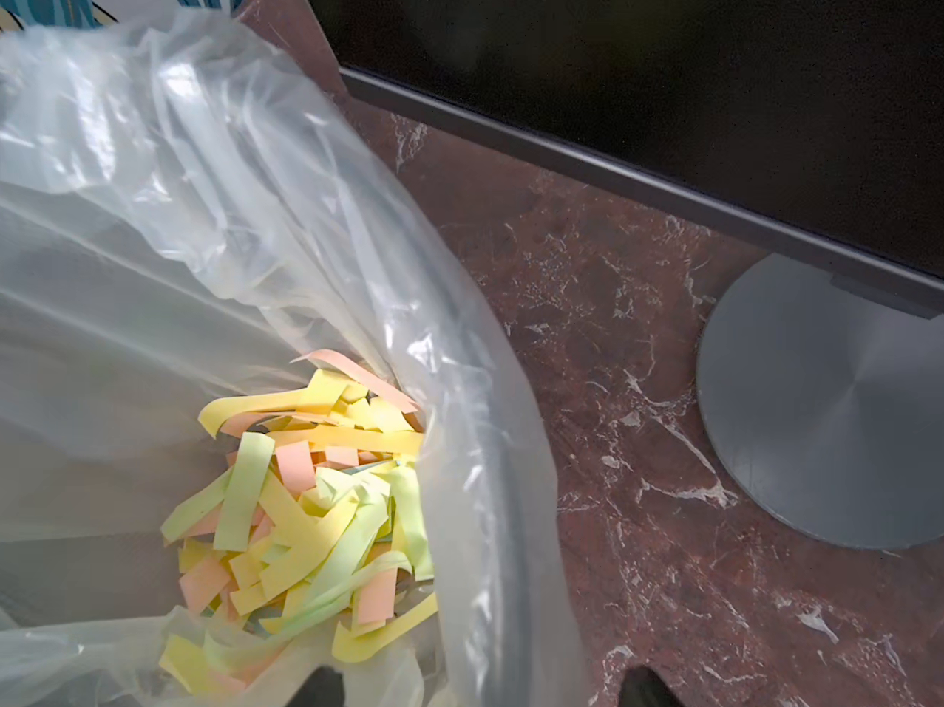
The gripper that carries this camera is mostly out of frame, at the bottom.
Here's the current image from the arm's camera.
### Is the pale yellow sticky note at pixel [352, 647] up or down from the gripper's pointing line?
Down

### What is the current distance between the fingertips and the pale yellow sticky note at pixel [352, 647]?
Approx. 18.5 centimetres

